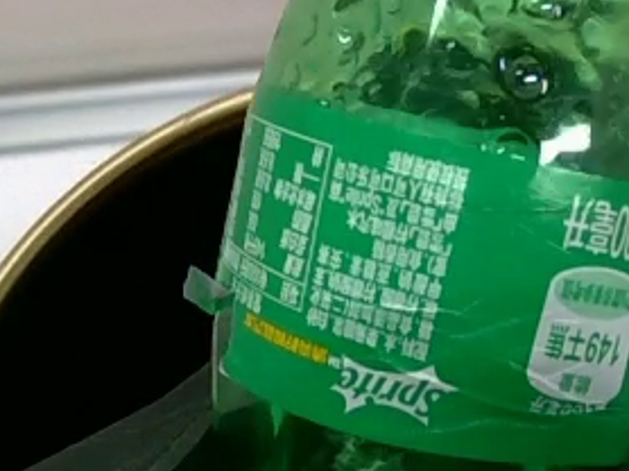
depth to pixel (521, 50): 82 mm.
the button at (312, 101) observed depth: Not visible.
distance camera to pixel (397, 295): 83 mm.
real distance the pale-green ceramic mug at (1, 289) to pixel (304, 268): Not visible.
